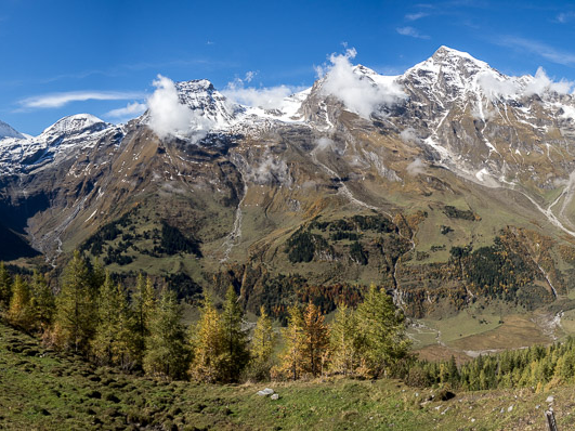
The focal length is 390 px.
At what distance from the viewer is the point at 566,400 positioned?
71.6 ft

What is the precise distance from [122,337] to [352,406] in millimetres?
36266

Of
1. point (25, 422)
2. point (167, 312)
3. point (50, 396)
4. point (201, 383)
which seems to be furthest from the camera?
point (167, 312)

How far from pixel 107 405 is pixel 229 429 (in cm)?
1013

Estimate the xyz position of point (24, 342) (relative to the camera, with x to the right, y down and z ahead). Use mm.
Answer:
(-29846, 14527, 40628)

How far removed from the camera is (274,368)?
56012mm

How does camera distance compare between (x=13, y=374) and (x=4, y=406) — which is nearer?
(x=4, y=406)

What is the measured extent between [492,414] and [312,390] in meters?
13.8

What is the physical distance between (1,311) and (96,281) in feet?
51.7

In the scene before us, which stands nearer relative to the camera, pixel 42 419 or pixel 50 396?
pixel 42 419

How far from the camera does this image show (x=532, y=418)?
20.8m

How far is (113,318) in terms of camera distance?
52.9m

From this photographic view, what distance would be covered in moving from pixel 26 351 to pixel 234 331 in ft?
86.2

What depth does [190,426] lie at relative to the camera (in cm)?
2680

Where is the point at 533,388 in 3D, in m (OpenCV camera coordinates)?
(15.26, 10.93, 26.53)

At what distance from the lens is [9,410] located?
2199 centimetres

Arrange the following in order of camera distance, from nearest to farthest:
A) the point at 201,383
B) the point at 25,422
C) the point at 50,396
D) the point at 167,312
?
the point at 25,422, the point at 50,396, the point at 201,383, the point at 167,312

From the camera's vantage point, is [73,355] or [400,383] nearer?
[400,383]

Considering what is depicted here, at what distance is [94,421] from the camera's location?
25262 mm

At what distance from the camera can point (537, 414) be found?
21.1 m

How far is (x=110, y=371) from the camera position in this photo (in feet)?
127

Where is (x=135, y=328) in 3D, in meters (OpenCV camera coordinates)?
(-22.28, 16.67, 54.43)

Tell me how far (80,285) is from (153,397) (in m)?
29.9
